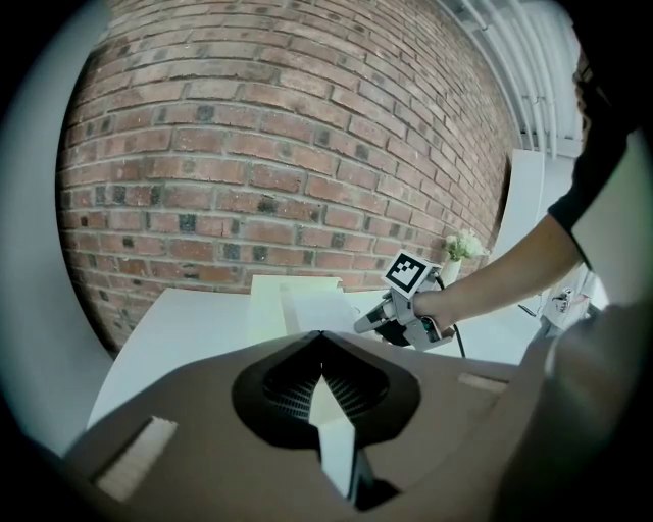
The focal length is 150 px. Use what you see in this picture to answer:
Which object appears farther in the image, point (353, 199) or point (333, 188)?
point (353, 199)

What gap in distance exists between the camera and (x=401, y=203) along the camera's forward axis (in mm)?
433

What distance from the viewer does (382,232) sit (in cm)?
45.0

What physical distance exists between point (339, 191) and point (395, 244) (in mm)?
270

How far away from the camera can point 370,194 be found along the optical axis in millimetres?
386

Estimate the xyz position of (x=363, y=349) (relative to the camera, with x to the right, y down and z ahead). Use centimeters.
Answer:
(2.3, 5.2, 8.1)

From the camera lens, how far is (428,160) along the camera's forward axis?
15.91 inches

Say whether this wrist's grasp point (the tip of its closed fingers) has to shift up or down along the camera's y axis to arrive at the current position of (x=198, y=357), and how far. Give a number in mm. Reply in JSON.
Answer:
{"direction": "down", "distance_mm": 108}

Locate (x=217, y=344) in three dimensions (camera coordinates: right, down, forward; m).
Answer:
(-0.190, 0.152, 0.222)

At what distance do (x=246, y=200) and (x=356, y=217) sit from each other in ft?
0.896

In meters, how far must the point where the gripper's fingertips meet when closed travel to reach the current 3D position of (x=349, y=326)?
0.216

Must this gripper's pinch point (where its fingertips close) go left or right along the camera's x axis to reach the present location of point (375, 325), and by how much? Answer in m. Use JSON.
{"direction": "right", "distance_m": 0.086}

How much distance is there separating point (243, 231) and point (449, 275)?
811 mm

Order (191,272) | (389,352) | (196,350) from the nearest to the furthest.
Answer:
1. (389,352)
2. (196,350)
3. (191,272)

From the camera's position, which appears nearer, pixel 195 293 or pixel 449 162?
pixel 195 293

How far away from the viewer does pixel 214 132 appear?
214mm

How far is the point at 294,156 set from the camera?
11.44 inches

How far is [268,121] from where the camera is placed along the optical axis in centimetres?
24.3

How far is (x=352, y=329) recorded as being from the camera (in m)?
0.295

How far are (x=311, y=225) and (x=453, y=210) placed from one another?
0.644 metres

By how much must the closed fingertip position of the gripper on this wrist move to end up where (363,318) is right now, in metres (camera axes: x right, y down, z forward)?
(0.067, 0.060, 0.167)

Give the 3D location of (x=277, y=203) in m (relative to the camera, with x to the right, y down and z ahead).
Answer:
(-0.104, -0.123, 0.319)

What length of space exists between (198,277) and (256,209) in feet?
0.729

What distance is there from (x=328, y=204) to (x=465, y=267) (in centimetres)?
107.4

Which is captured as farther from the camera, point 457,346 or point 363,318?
point 457,346

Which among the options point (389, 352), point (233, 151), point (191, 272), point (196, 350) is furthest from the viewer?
point (191, 272)

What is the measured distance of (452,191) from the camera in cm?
50.2
